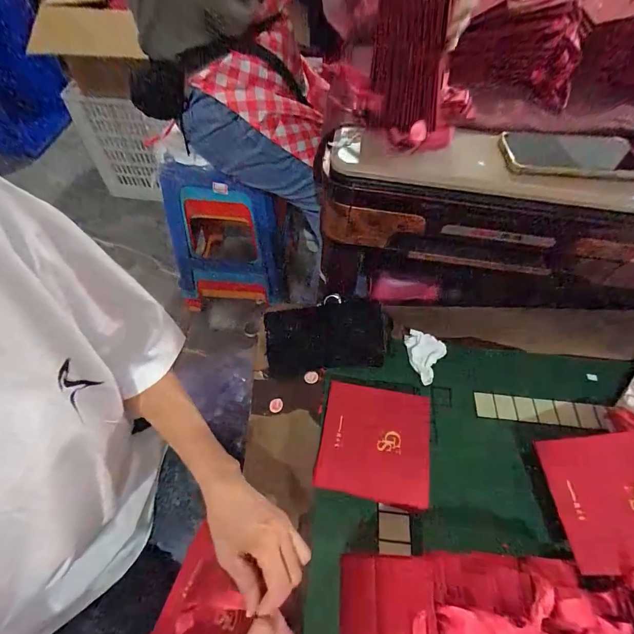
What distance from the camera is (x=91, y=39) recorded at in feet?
3.164

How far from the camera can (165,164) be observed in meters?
0.808

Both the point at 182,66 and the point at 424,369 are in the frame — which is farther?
the point at 182,66

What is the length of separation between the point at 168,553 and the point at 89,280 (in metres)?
0.421

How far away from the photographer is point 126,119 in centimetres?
122.4

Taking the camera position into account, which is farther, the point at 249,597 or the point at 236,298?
the point at 236,298

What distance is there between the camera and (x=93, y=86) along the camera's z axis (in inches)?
46.61

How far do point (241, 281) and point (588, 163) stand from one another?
2.893 ft

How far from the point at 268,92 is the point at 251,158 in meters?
0.124

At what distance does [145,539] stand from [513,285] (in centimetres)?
65.4

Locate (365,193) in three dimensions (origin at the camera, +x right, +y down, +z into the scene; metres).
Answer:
(0.064, -0.163, 0.452)

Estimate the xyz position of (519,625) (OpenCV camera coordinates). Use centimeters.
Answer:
(17.8, 27.1, 30.1)

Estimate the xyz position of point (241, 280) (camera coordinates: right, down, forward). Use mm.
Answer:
(-240, -116, 1096)

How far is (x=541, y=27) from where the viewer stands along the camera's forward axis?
0.478 metres

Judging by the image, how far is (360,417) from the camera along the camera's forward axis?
18.74 inches

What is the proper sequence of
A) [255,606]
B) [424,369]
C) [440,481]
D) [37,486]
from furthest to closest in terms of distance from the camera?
[424,369], [440,481], [255,606], [37,486]

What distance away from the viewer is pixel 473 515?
0.447 metres

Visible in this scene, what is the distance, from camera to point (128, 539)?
0.441m

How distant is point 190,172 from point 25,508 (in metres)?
0.740

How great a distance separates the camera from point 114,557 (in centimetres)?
42.7

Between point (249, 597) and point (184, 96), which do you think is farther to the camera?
point (184, 96)

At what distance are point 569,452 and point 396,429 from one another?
0.210 m

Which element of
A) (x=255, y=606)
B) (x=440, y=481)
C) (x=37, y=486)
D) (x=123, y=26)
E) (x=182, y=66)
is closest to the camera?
(x=37, y=486)
